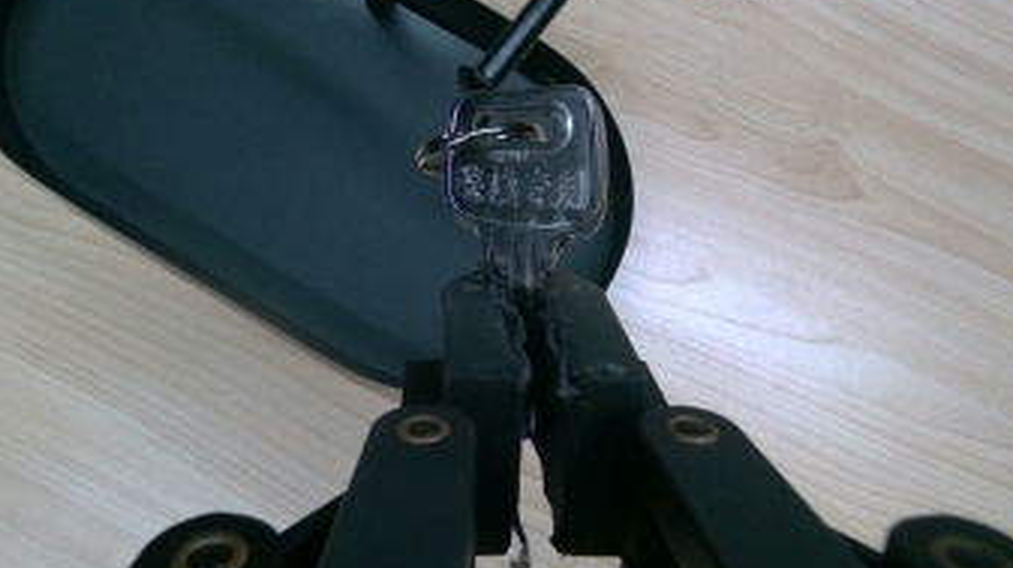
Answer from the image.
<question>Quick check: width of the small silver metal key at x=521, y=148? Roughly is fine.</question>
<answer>Width-wise, the small silver metal key at x=521, y=148 comes in at 3 centimeters.</answer>
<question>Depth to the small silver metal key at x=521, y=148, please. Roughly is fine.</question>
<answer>The distance from the camera to the small silver metal key at x=521, y=148 is 10 centimeters.</answer>
